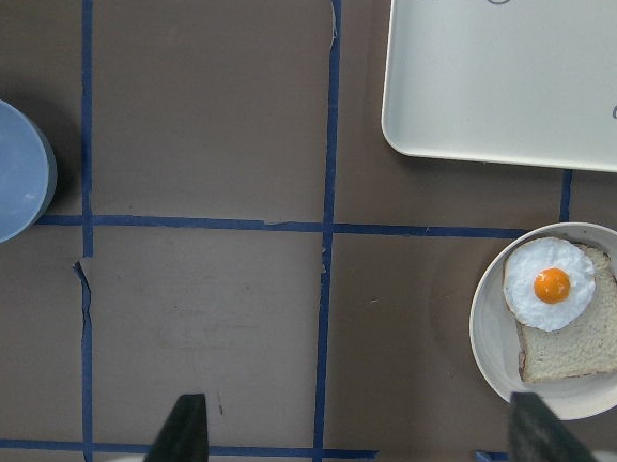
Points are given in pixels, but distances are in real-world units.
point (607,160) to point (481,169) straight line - 12.8 cm
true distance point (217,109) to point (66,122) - 14.8 cm
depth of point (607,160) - 49.2 cm
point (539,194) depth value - 49.7 cm
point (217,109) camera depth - 48.8 cm
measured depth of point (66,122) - 48.8 cm
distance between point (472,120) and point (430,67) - 6.6 cm
